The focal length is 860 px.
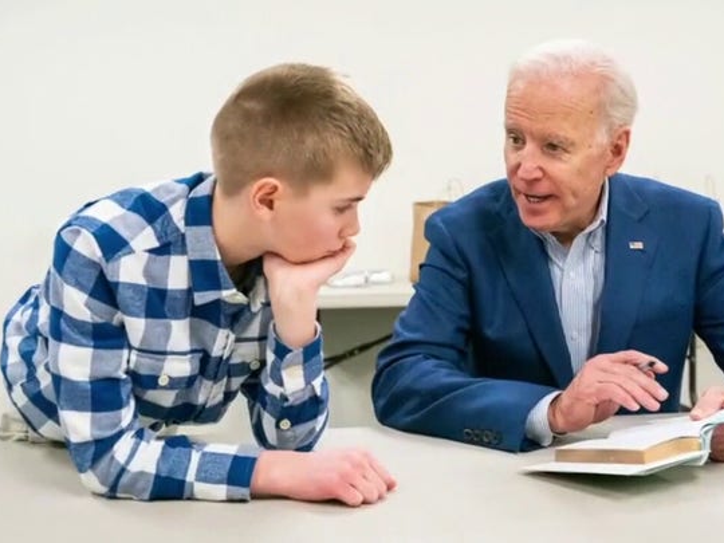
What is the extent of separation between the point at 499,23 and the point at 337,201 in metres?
2.47

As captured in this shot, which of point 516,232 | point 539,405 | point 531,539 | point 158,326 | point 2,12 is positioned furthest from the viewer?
point 2,12

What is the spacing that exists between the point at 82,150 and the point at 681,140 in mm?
2357

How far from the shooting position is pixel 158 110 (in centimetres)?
322

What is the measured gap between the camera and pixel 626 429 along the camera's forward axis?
1.33m

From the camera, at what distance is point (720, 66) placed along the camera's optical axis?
11.4 feet

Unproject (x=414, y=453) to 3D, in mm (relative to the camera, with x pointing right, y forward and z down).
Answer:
(78, 1258, 268)

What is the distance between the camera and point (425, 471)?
3.84ft

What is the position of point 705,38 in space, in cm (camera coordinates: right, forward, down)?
(140, 345, -95)

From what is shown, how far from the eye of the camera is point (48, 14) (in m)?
3.15

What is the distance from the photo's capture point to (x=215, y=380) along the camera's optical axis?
1.21m

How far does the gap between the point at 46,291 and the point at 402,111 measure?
2298mm

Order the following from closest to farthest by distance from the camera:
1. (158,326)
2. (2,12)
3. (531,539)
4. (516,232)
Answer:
1. (531,539)
2. (158,326)
3. (516,232)
4. (2,12)

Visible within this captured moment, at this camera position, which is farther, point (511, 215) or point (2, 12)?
point (2, 12)

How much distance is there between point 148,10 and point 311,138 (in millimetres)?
2342

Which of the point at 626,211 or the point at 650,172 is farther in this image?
the point at 650,172

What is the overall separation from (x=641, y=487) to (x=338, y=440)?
1.54ft

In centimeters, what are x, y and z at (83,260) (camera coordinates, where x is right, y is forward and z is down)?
(-34, 105, -1)

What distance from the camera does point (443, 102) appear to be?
10.9 feet

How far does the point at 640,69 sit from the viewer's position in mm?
3433

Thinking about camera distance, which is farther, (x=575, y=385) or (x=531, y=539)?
(x=575, y=385)

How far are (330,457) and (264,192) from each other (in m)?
0.35

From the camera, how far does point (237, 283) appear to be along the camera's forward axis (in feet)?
3.95
